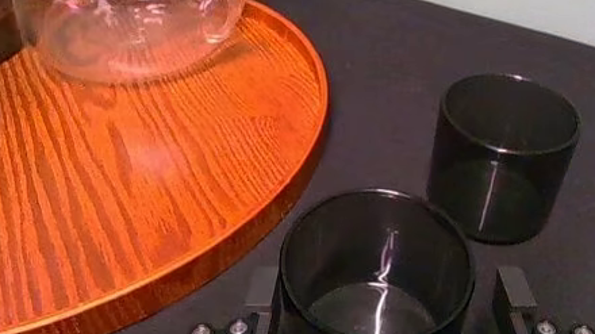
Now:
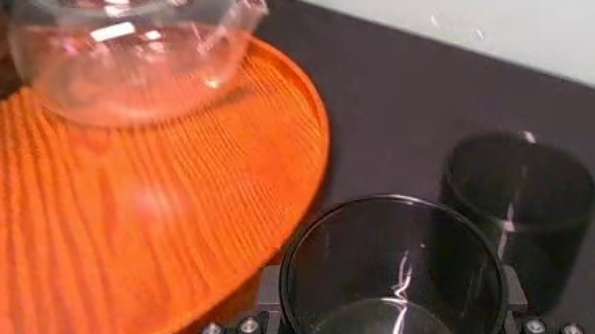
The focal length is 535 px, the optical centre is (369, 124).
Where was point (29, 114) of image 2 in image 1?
[33, 72]
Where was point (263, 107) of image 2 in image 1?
[260, 63]
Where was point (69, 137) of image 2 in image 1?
[75, 93]
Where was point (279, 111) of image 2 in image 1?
[276, 67]
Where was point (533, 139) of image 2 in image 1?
[521, 78]
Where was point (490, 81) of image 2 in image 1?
[475, 37]
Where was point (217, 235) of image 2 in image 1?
[227, 177]
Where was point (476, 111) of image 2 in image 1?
[463, 64]
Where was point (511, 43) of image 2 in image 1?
[495, 2]
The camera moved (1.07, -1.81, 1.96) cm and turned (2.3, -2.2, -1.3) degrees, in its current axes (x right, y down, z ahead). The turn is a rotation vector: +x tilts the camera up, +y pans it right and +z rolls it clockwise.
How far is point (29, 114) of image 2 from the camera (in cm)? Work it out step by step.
Match in image 1: (33, 72)
Lens distortion: small
With the camera's turn undone = (33, 72) rotated by (-2.3, 2.2, 1.3) degrees = (63, 87)
Shift in x = 63 - 29 = 34 px
Pixels from centre = 63 - 369 = -306 px
Depth = (focal length · move right - pixels from centre · move ahead) / shift = (535 · 1.07 - (-306) · 1.96) / 34 = (572.45 - (-599.76)) / 34 = 1172.21 / 34 = 34.5 cm
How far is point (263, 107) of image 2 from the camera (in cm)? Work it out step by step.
Match in image 1: (260, 63)
Lens distortion: small
With the camera's turn undone = (260, 63) rotated by (-2.3, 2.2, 1.3) degrees = (283, 83)
Shift in y = 83 - 107 = -24 px
Pixels from centre = 83 - 124 = -41 px
Depth = (focal length · move down - pixels from centre · move ahead) / shift = (535 · (-1.81) - (-41) · 1.96) / (-24) = (-968.35 - (-80.36)) / (-24) = -887.99 / (-24) = 37.0 cm
